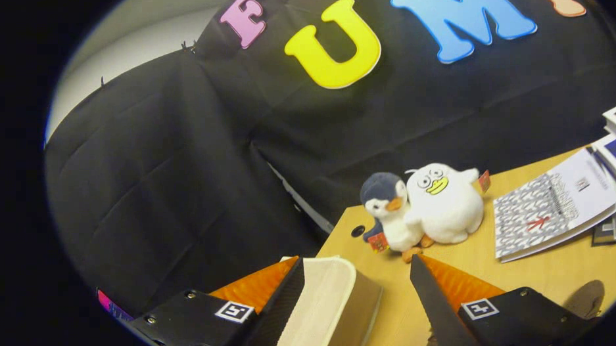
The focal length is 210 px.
The scene depth at the white penguin at pixel <446, 201> is thirty-two centimetres.
distance from the spot at <315, 195> to the dark-headed penguin at pixel <388, 211> is roughly sixty-four centimetres
The wooden table at pixel <405, 316> has a depth from the camera of twenty-six centimetres.
